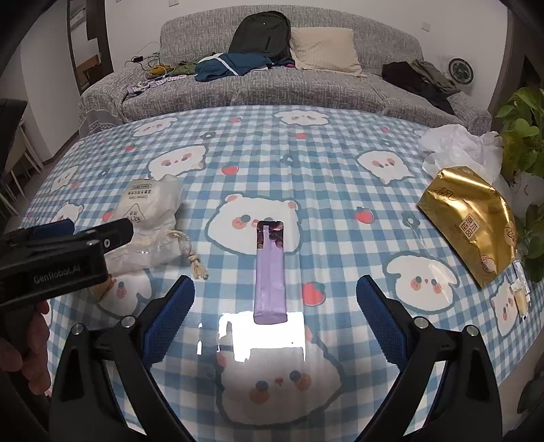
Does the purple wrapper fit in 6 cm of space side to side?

Yes

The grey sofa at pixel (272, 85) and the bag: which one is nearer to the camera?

bag

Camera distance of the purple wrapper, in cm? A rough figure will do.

18

